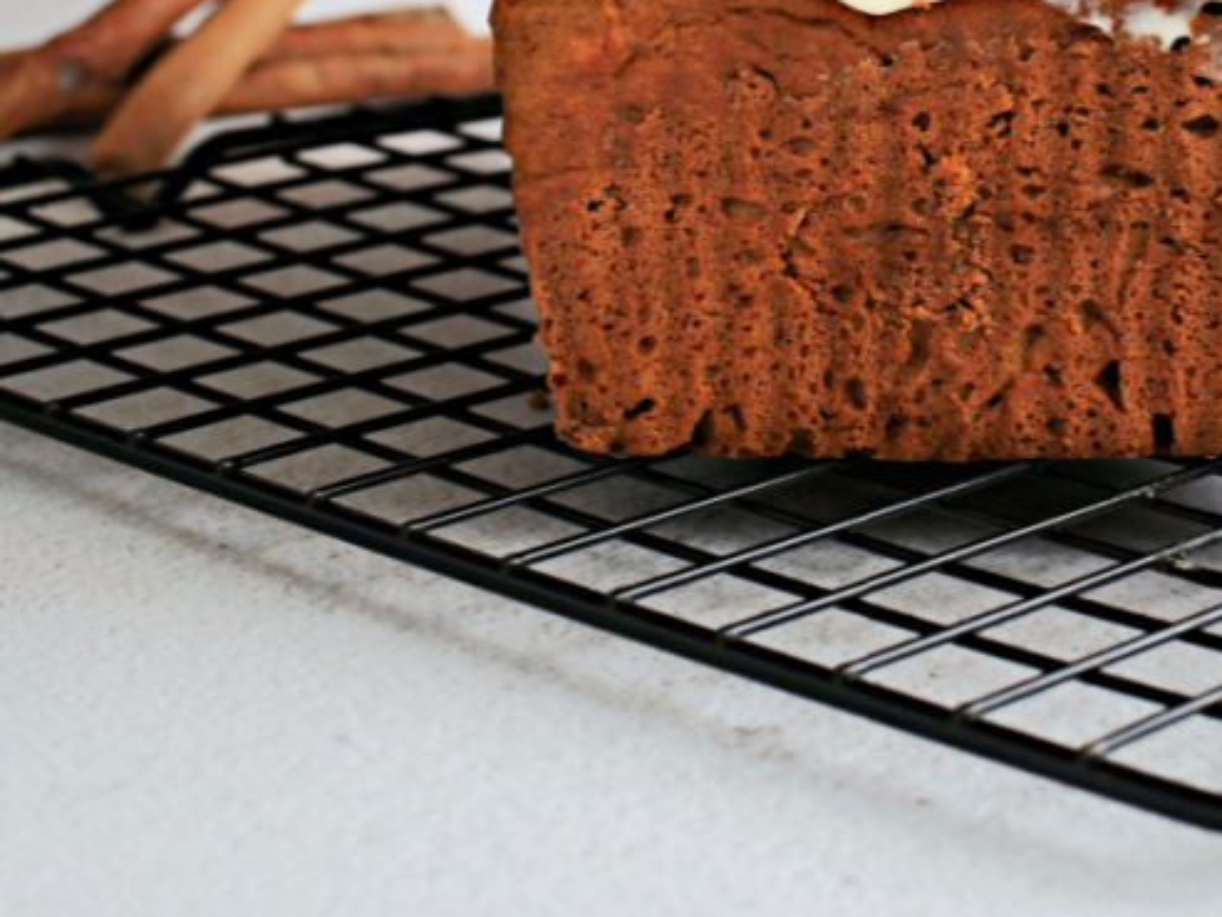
Operator: Is the surface at 702,454 nearer than 30 cm to the camera or not? Return a boolean.
Robot: false
Operator: What's the depth of the surface at 558,442 in this frame in cm? Just the number.
Robot: 47.0
Operator: How far is the cinnamon stick at 365,78 from where the picture was taken in cm? Just the number.
Robot: 61.1
Operator: Checking: how far is the cinnamon stick at 365,78 from the surface at 1064,112 in cm? Just the number.
Robot: 17.9
Operator: Please tell me the depth of the golden brown cake crust as seen from the camera. In cm, please. Just the number.
Robot: 46.1
Operator: How far does the surface at 1064,112 lie from the point of view of this shot in cm? Just the number.
Robot: 45.6
